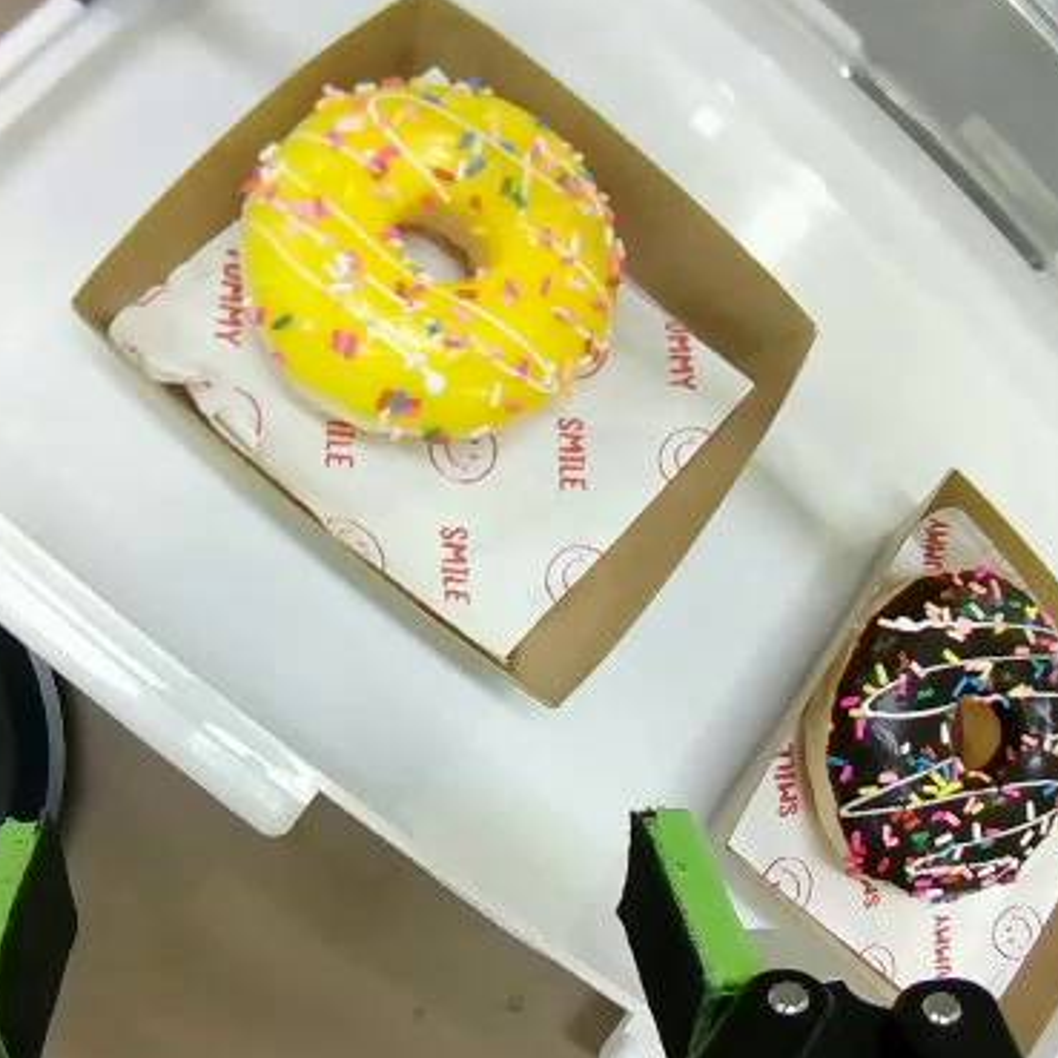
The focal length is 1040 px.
Query: The yellow donut seen at [408, 354] and the chocolate donut seen at [944, 804]: distance? Measure in meters. Format: JSON
Result: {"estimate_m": 0.175}
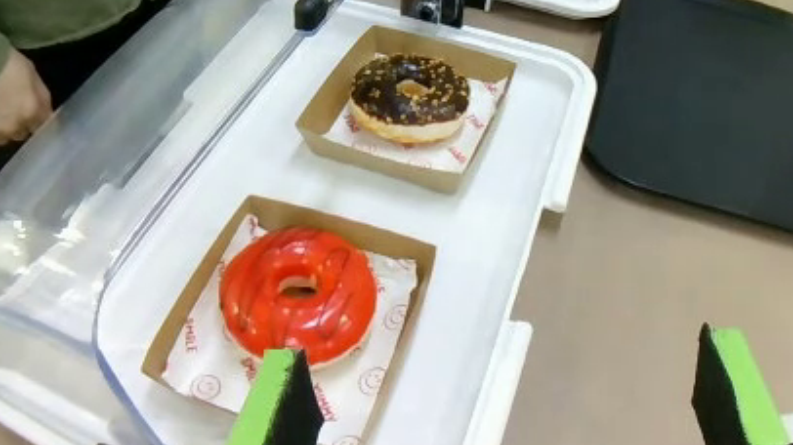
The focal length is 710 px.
Query: The black tray seen at [727, 110] and the chocolate donut seen at [409, 100]: distance? Measure in meters. Format: JSON
Result: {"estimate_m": 0.326}
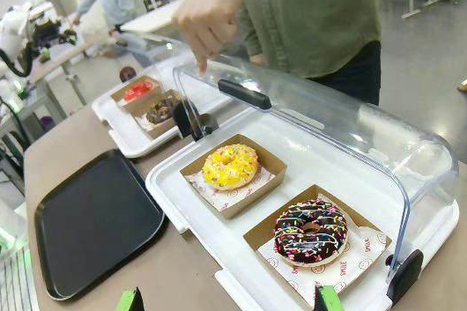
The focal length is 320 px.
Query: The black tray seen at [94, 220] and the sprinkled chocolate donut seen at [300, 245]: distance? Measure in meters. Format: JSON
Result: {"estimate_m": 0.406}
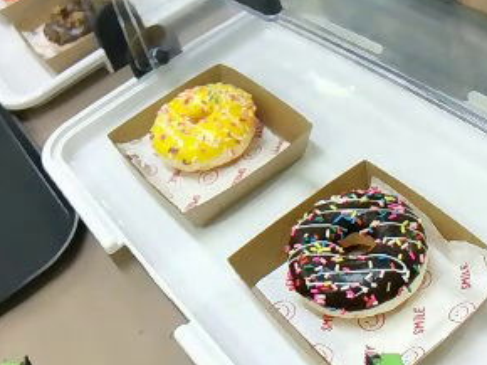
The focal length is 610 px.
Query: The yellow donut seen at [207, 125] and the sprinkled donut seen at [341, 280]: distance? Measure in meters. Format: JSON
Result: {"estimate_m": 0.195}
